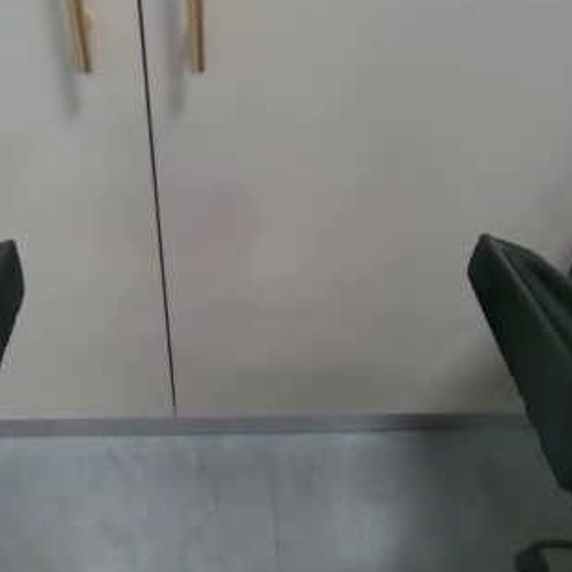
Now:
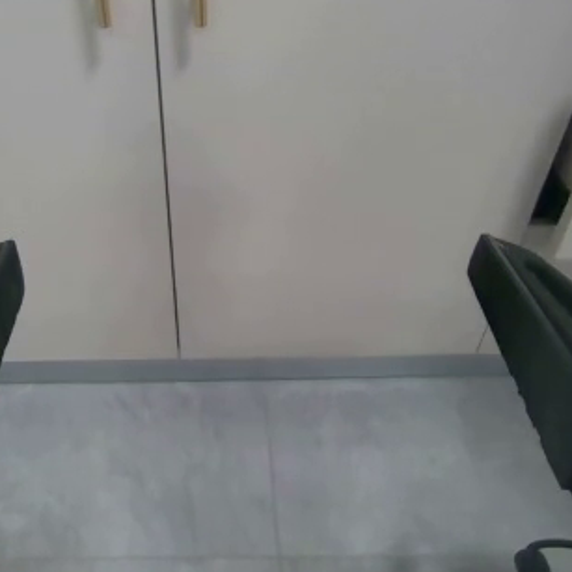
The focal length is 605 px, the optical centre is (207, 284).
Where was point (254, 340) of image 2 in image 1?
[257, 398]
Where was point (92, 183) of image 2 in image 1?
[75, 239]
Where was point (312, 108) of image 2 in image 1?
[326, 159]
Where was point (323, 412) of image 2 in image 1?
[332, 471]
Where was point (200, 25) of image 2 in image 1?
[197, 62]
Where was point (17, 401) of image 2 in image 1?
[0, 457]
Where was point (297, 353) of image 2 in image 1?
[304, 410]
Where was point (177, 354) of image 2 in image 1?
[172, 411]
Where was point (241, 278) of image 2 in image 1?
[243, 336]
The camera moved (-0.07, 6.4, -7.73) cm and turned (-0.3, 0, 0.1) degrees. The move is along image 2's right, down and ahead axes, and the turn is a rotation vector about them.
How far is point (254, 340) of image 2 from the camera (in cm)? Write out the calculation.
Match in image 1: (257, 398)
Lens distortion: small
Without the rotation = (257, 398) rotated by (0.3, 0, -0.1) degrees = (257, 395)
Shift in y = 395 - 340 = 55 px
Pixels from centre = 395 - 284 = 111 px
Depth = (focal length * move down - pixels from centre * move ahead) / shift = (605 * 6.4 - 111 * (-7.73)) / 55 = (3872 - (-858.03)) / 55 = 4730.03 / 55 = 86.0 cm
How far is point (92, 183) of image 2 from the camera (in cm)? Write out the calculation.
Match in image 1: (75, 239)
Lens distortion: small
Without the rotation = (75, 239) rotated by (0.3, 0, -0.1) degrees = (75, 236)
Shift in y = 236 - 183 = 53 px
Pixels from centre = 236 - 284 = -48 px
Depth = (focal length * move down - pixels from centre * move ahead) / shift = (605 * 6.4 - (-48) * (-7.73)) / 53 = (3872 - 371.04) / 53 = 3500.96 / 53 = 66.1 cm
